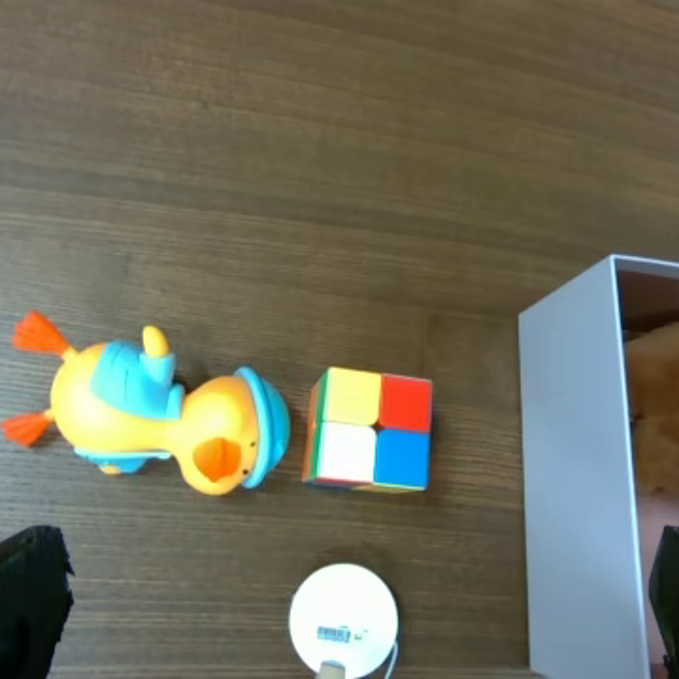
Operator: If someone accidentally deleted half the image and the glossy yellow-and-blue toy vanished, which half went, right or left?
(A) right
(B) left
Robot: (B) left
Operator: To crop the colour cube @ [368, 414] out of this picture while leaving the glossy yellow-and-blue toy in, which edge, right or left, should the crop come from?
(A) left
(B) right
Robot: (B) right
